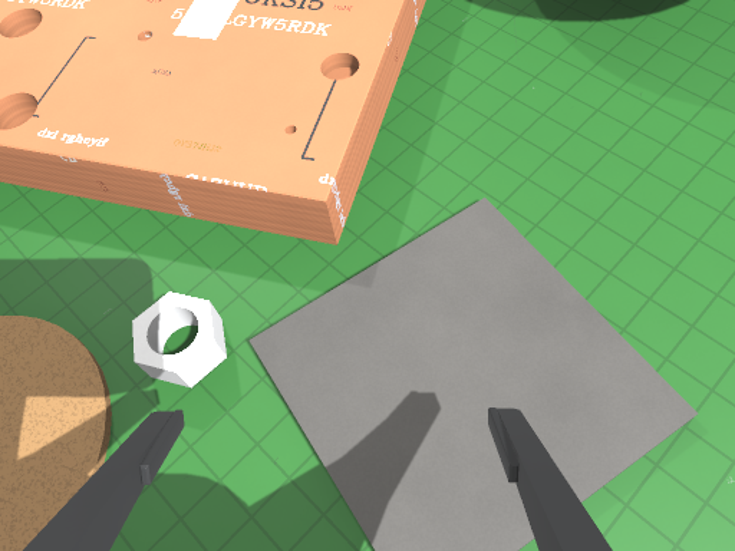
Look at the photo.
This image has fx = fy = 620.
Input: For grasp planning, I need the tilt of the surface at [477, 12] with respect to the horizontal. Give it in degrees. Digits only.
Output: 0
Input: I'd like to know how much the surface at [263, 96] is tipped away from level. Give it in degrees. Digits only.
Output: 0
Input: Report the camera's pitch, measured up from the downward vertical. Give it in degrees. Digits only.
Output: 31
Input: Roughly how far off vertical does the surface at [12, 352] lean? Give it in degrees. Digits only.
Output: 90
